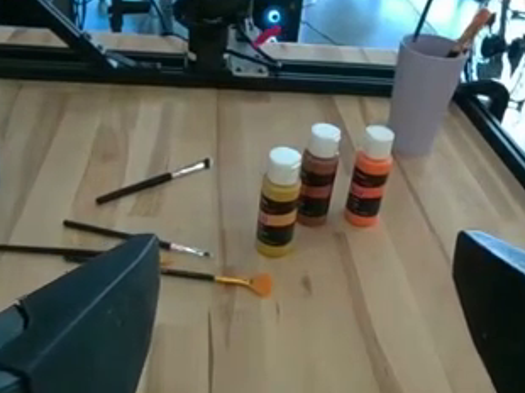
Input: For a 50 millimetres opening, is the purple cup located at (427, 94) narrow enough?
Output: no
